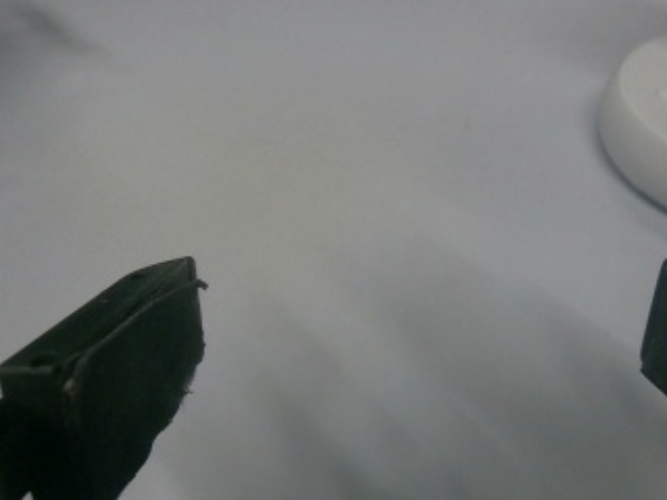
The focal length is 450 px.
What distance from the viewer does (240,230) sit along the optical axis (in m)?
0.19

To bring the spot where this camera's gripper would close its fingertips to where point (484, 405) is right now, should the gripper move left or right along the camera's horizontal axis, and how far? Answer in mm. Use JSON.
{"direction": "right", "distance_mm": 27}

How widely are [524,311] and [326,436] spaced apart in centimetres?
7.7

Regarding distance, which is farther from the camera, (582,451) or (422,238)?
(422,238)

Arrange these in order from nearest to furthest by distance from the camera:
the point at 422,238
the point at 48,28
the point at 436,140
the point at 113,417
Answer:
1. the point at 113,417
2. the point at 422,238
3. the point at 436,140
4. the point at 48,28

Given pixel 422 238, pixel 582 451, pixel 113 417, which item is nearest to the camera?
pixel 113 417

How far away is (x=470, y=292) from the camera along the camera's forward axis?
15.9 centimetres

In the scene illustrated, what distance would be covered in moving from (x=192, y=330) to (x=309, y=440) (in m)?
0.07

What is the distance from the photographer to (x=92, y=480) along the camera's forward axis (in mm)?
61

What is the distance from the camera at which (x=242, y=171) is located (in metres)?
0.22

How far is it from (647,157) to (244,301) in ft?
0.53

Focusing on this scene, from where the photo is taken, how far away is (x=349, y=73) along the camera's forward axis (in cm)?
26.0

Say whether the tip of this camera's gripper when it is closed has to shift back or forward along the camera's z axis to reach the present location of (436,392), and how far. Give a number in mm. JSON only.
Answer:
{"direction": "forward", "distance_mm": 27}

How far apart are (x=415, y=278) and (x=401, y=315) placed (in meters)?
0.02

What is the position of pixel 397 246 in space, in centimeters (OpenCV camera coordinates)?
(2.5, -0.1, 17.6)

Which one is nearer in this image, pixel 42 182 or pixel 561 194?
pixel 561 194

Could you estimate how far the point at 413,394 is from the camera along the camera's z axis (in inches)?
5.46

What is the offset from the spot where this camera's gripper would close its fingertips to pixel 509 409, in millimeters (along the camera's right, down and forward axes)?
(34, 41, 20)

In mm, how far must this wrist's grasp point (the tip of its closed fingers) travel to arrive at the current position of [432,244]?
67

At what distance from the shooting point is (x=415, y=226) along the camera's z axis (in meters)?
0.18

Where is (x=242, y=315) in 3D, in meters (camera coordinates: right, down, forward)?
(-0.032, 0.024, 0.166)

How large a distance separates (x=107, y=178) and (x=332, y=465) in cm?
17.3

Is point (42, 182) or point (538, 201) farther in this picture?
point (42, 182)

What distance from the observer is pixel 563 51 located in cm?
25.2

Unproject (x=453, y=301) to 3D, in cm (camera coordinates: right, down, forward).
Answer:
(4.3, 1.8, 15.8)

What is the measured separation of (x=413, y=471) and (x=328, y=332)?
0.172 ft

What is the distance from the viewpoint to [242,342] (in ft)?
0.52
